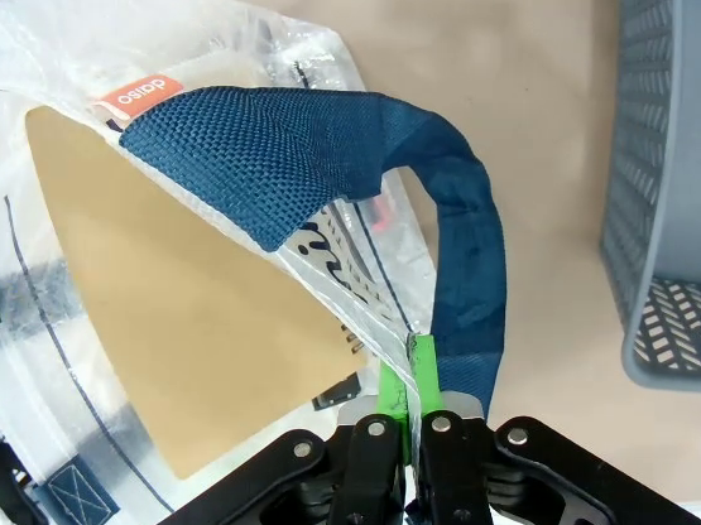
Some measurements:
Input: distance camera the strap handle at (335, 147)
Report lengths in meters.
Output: 0.142 meters
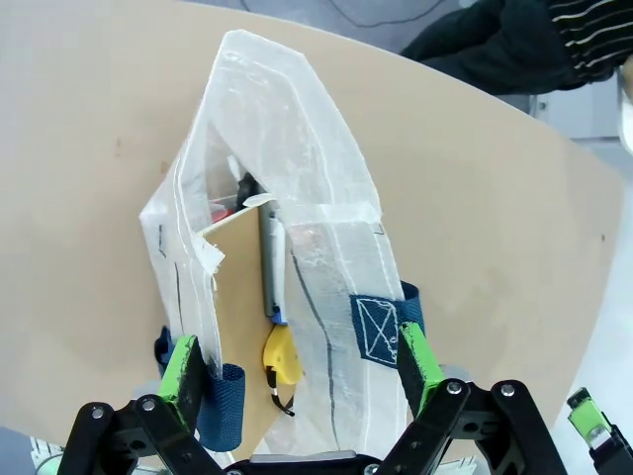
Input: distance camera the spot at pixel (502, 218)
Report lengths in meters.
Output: 0.462 meters
